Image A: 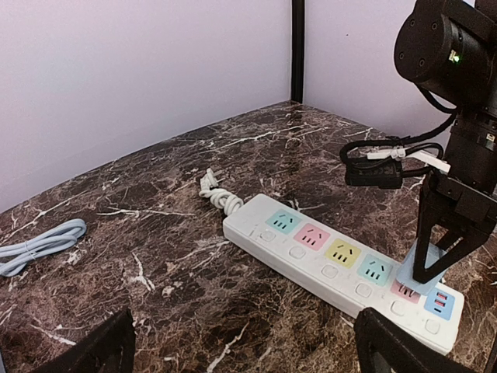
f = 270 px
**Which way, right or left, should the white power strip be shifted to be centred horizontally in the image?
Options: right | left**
left

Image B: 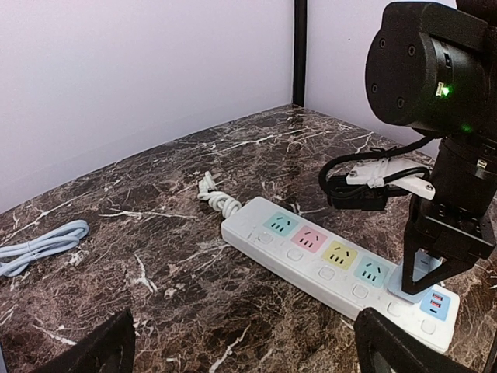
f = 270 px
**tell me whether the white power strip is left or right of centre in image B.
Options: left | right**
right

